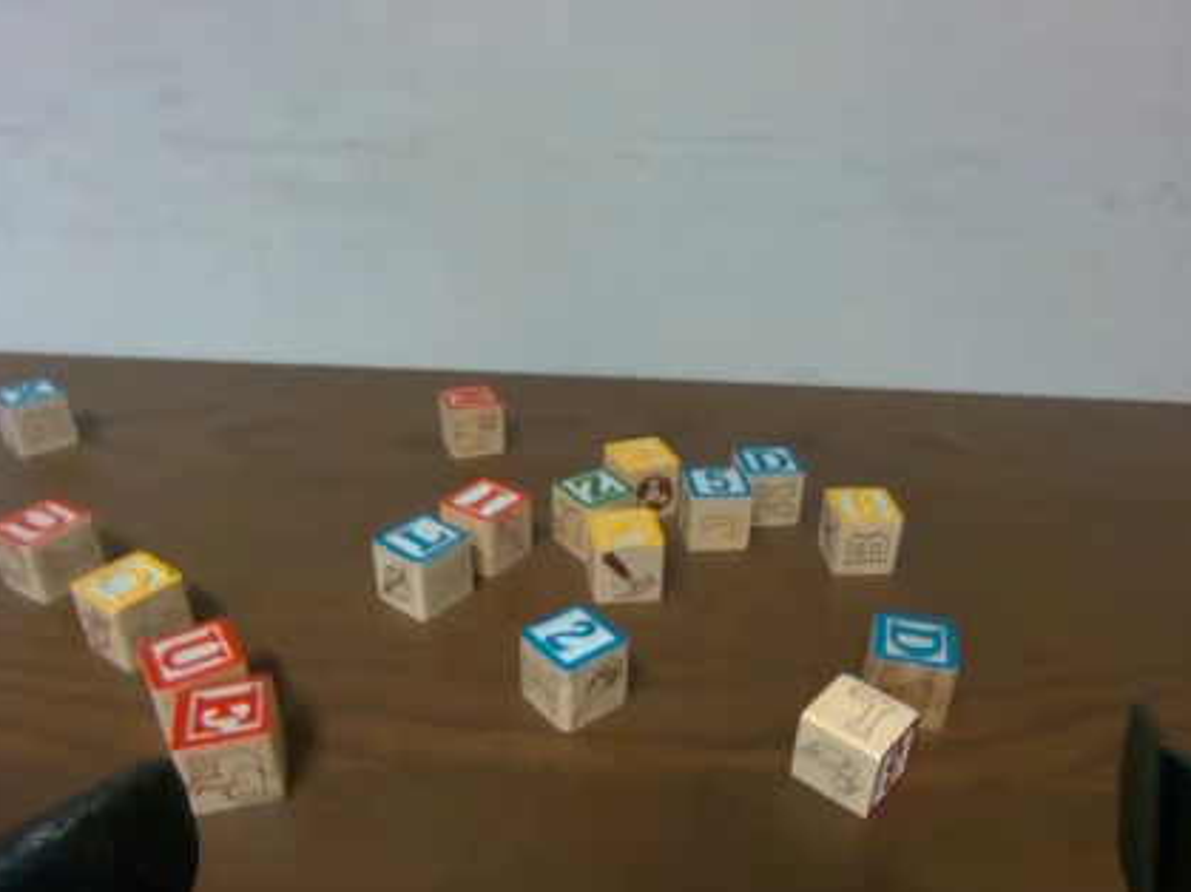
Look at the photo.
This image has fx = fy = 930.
1. Suppose a caption reads 'the blue-bordered cube at x=422, y=549 appears on the right side of the block at x=851, y=748'. Is the caption correct?
no
2. If this image were mirrored top-to-bottom, would the blue-bordered cube at x=422, y=549 then be to the right or left of the block at x=851, y=748?
left
